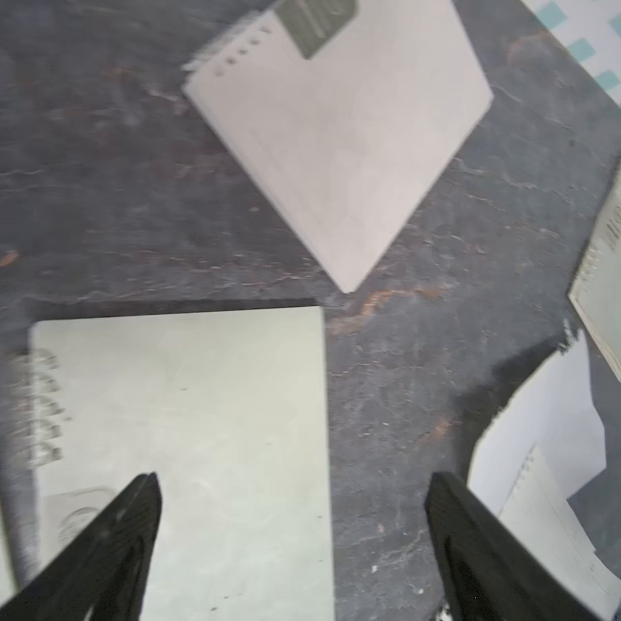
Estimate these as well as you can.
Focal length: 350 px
For a narrow frame that holds only half the photo, right or left, which half should go in so the thin white page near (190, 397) is included? left
Drag the thin white page horizontally toward the nearest side edge of the frame. Which of its sides is at the back, right or left? right
